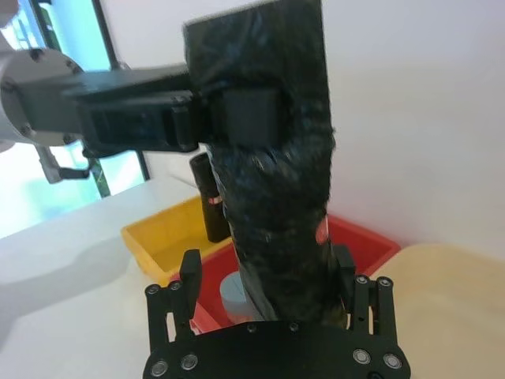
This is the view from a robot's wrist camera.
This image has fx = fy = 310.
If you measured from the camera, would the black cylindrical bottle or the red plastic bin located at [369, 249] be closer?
red plastic bin

